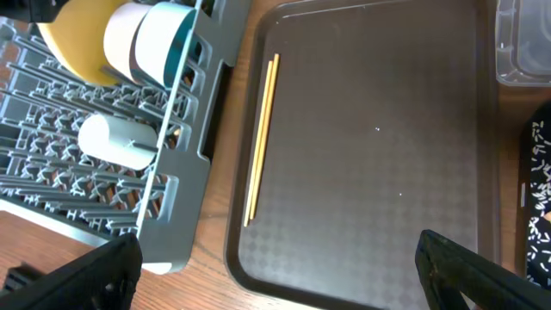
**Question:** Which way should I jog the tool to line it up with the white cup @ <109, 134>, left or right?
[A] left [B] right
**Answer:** [A]

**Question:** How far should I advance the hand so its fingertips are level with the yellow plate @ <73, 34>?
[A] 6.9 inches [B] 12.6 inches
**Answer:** [B]

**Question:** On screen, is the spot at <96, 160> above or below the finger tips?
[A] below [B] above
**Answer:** [B]

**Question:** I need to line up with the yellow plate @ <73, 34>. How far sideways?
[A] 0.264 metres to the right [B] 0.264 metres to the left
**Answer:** [B]

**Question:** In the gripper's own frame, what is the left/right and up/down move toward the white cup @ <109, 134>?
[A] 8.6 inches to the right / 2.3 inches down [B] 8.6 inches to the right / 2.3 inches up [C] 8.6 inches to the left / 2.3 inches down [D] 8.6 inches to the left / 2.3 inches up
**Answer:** [C]

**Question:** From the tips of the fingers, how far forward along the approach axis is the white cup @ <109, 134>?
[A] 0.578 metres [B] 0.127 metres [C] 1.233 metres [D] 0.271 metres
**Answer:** [D]

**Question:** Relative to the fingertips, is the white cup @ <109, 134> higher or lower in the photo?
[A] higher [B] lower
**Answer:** [A]

